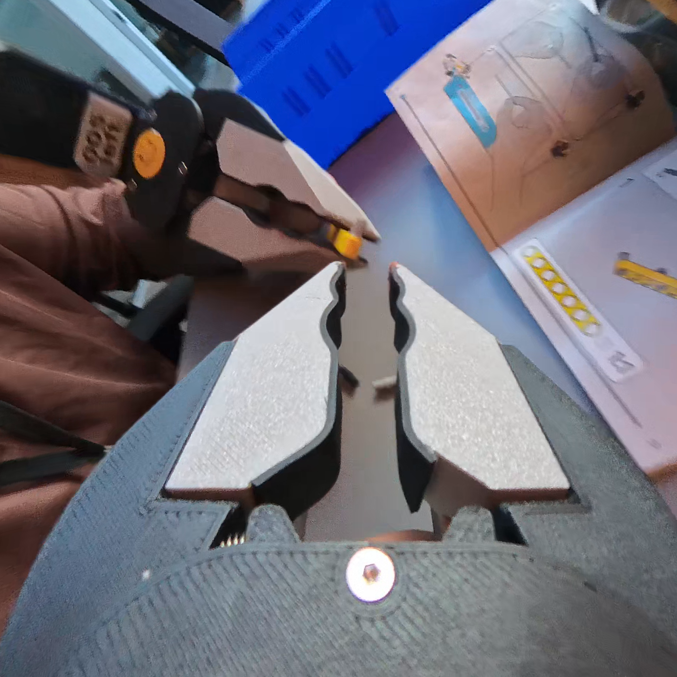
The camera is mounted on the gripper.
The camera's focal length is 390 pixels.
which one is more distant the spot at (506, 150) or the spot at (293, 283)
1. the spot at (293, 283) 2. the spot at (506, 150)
1. the spot at (293, 283)
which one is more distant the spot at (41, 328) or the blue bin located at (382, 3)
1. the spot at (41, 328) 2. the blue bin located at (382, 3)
1. the spot at (41, 328)
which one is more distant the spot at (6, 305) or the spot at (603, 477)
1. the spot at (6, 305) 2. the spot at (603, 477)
1. the spot at (6, 305)
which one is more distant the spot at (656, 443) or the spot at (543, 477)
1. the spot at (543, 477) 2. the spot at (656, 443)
2. the spot at (656, 443)
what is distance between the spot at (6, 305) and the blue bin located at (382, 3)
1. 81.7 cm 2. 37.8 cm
2. 37.8 cm
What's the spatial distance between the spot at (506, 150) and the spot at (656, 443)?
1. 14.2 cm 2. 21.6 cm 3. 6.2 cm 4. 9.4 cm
1. 14.2 cm
